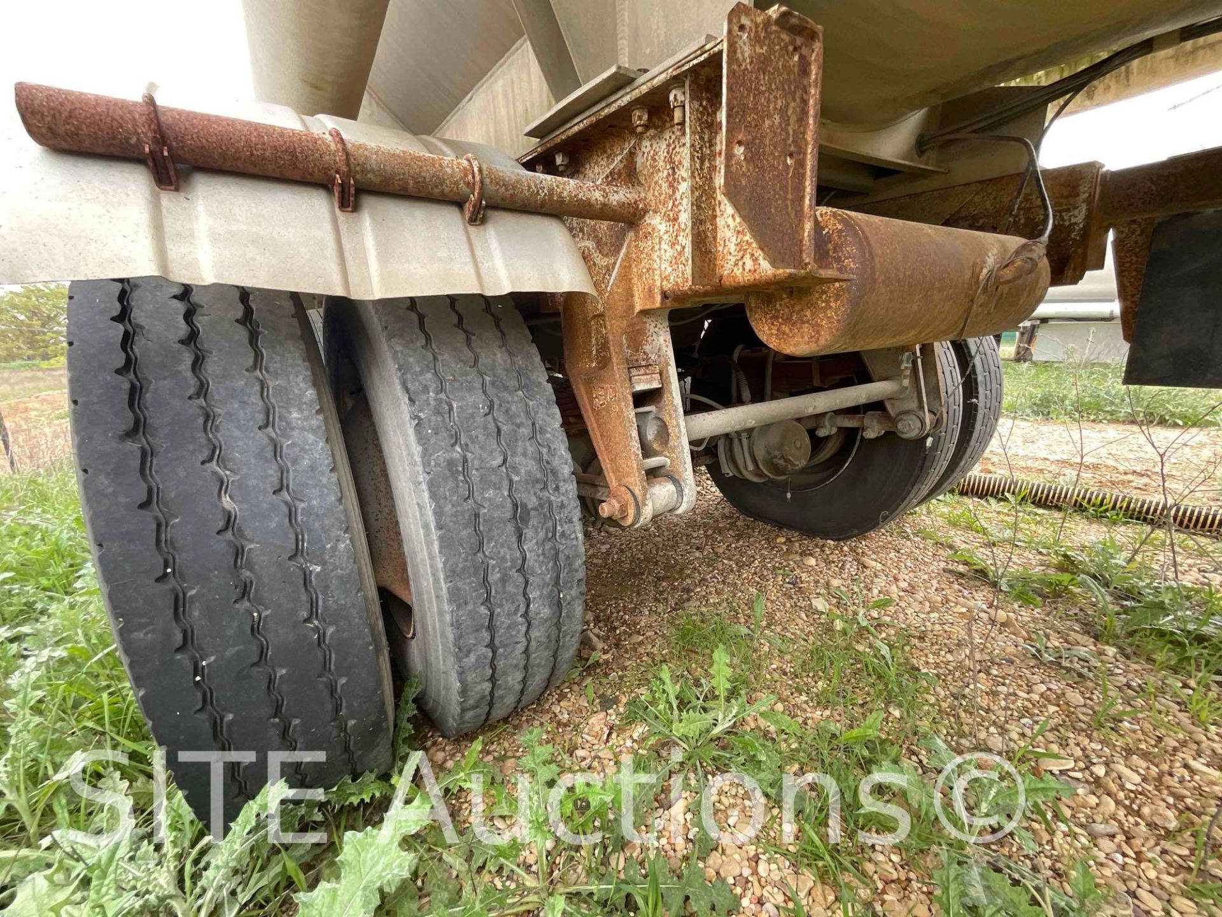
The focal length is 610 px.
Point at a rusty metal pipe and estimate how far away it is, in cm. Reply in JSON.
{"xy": [298, 156], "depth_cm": 65.4}
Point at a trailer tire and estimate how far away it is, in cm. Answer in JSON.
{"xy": [224, 532], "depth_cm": 74.4}
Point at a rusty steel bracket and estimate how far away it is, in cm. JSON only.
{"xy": [158, 148], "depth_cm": 59.5}
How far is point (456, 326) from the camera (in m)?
0.91
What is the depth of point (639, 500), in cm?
96.6
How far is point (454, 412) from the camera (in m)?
0.86
